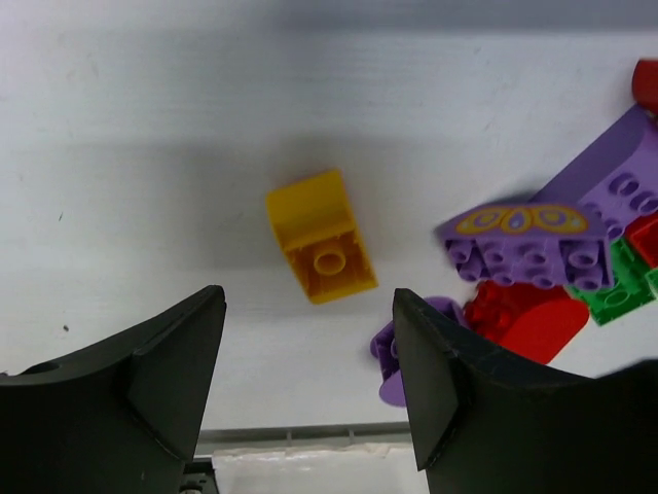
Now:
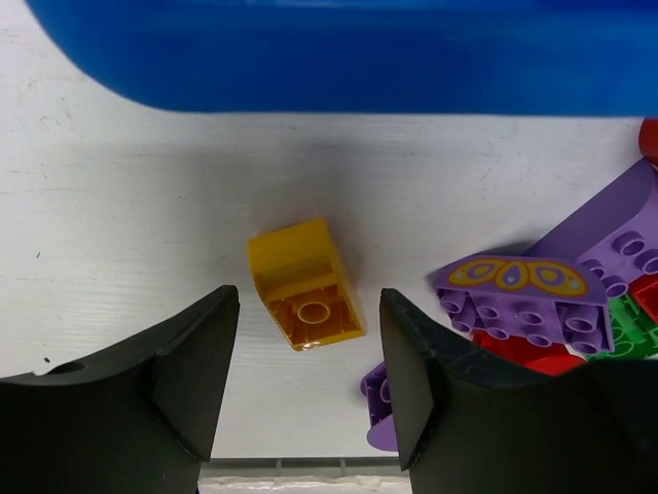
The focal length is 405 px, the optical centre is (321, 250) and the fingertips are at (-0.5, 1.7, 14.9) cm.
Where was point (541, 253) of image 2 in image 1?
[543, 199]
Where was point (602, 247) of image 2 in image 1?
[601, 189]
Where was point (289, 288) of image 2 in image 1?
[306, 237]
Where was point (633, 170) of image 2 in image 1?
[627, 116]
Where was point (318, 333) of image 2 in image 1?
[333, 284]
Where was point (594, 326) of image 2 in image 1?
[596, 260]
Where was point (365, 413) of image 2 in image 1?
[375, 375]
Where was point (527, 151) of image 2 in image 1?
[528, 100]
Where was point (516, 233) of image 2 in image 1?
[519, 182]
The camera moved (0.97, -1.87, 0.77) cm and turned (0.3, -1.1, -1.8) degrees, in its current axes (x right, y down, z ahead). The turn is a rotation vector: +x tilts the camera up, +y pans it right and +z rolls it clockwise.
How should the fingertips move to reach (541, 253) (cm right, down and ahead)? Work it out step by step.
In image 1: (543, 199)
Lens distortion: small
Without the rotation = (543, 199) rotated by (-0.3, 1.1, 1.8) degrees = (555, 208)
Shift in y = 208 - 253 = -45 px
Pixels from centre = 208 - 250 = -42 px
Depth = (focal length · move down - pixels from centre · move ahead) / shift = (405 · (-1.87) - (-42) · 0.77) / (-45) = (-757.35 - (-32.34)) / (-45) = -725.01 / (-45) = 16.1 cm
Right of the camera = (x - centre x) · depth / focal length = (541 - 321) · 16.1 / 405 = 8.7 cm
Down from the camera = (y - centre y) · depth / focal length = (253 - 250) · 16.1 / 405 = 0.1 cm
From the fingertips = (right, down, depth) - fingertips = (8.7, 0.1, 16.1) - (-0.5, 1.7, 14.9) = (9.2, -1.6, 1.2) cm
If I closed now, would that point be between the fingertips? no
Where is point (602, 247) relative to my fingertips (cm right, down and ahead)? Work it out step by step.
In image 1: (601, 189)
Lens distortion: small
Without the rotation = (601, 189) rotated by (-0.3, 1.1, 1.8) degrees = (614, 199)
Shift in y = 199 - 247 = -48 px
Pixels from centre = 199 - 250 = -51 px
Depth = (focal length · move down - pixels from centre · move ahead) / shift = (405 · (-1.87) - (-51) · 0.77) / (-48) = (-757.35 - (-39.27)) / (-48) = -718.08 / (-48) = 15.0 cm
Right of the camera ≈ 10.6 cm
Down from the camera ≈ -0.1 cm
From the fingertips = (right, down, depth) - fingertips = (10.6, -0.1, 15.0) - (-0.5, 1.7, 14.9) = (11.1, -1.8, 0.1) cm
If I closed now, would that point be between the fingertips? no
